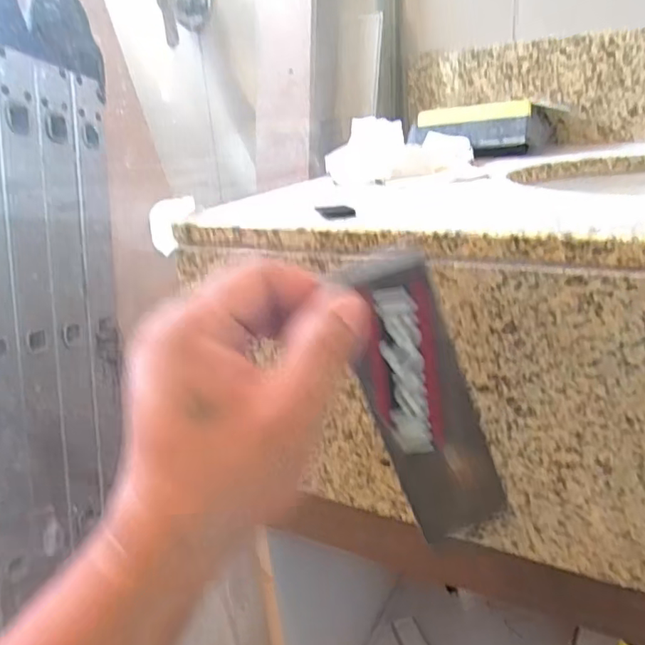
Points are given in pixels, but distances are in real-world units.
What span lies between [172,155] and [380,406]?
1.047 metres

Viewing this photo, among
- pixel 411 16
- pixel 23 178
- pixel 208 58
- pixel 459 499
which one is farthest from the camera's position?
pixel 208 58

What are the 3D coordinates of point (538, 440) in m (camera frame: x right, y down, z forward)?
(0.152, 0.083, 0.396)

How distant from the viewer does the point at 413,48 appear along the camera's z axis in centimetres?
95.5

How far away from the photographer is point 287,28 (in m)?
0.879

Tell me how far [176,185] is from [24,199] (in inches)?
18.61

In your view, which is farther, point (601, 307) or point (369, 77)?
point (369, 77)

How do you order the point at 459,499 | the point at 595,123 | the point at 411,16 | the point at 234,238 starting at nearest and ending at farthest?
the point at 459,499 < the point at 234,238 < the point at 595,123 < the point at 411,16

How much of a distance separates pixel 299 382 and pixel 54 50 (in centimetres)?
76.8

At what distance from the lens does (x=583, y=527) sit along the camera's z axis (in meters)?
0.403

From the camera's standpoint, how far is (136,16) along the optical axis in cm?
101.9

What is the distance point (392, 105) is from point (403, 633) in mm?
881

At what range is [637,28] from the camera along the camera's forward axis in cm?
76.7

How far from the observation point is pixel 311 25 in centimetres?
86.9

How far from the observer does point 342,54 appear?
2.981ft

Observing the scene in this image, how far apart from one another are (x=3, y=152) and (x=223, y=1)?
58.3 centimetres

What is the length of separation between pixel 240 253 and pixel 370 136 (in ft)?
0.897

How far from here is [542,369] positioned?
1.238 feet

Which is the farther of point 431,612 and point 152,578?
point 431,612

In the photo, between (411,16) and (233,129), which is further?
(233,129)

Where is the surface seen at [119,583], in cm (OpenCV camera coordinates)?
(-7.0, 9.0, 19.4)

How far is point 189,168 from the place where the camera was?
117.7 centimetres

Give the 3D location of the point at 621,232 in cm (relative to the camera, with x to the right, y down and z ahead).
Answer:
(17.6, -5.3, 33.1)
